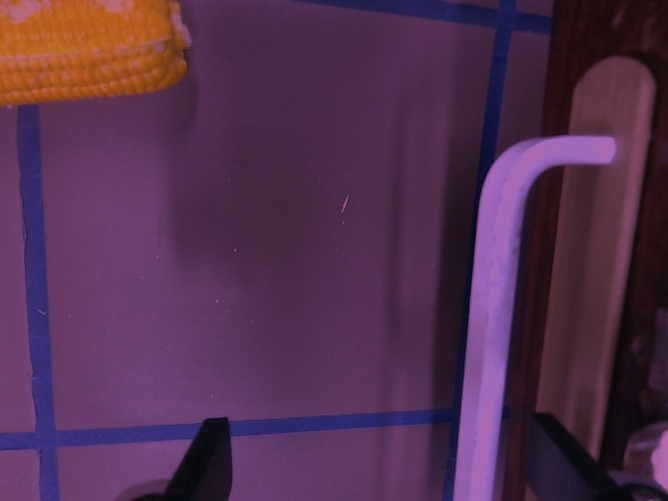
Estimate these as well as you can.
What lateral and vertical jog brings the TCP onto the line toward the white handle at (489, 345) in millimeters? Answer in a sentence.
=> In the wrist camera view, aligning the jaws with the white handle at (489, 345) takes a move of 32 millimeters right and 33 millimeters up.
